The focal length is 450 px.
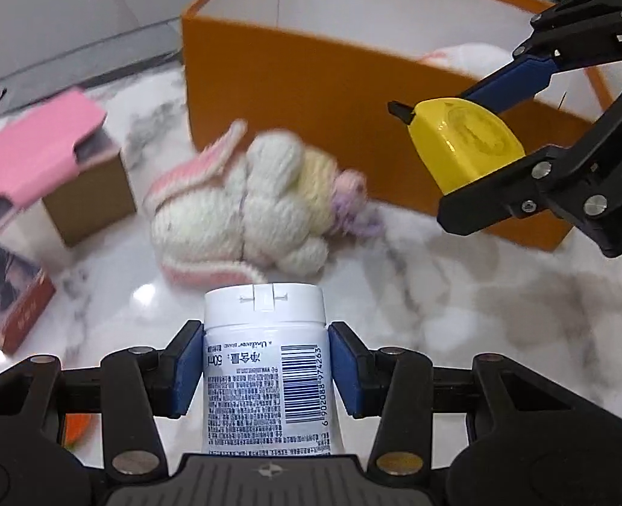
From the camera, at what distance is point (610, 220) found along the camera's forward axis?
9.9 centimetres

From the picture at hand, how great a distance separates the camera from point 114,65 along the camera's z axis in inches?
42.25

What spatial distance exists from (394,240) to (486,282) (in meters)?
0.069

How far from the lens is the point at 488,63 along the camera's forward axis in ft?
1.048

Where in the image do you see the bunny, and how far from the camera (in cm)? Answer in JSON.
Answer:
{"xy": [245, 207], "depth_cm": 22.6}

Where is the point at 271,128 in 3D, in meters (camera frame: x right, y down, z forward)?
(-0.025, -0.082, 0.288)

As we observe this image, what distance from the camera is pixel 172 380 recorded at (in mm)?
101

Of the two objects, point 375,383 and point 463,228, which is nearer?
point 375,383

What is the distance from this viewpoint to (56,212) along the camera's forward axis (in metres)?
0.248

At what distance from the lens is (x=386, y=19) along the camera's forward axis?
0.406m

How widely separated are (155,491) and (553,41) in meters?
0.209

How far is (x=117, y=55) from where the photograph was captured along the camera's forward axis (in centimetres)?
110.3

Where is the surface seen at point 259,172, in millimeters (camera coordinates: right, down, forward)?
(-26, -41, 225)

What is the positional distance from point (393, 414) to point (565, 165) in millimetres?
88

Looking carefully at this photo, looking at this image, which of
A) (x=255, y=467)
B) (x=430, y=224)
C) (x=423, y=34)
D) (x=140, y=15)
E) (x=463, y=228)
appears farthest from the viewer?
(x=140, y=15)

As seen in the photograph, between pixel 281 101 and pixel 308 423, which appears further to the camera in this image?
pixel 281 101

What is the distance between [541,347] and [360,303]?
0.125 metres

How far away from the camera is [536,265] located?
0.980 feet

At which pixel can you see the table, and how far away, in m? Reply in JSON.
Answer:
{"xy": [480, 304], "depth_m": 0.276}
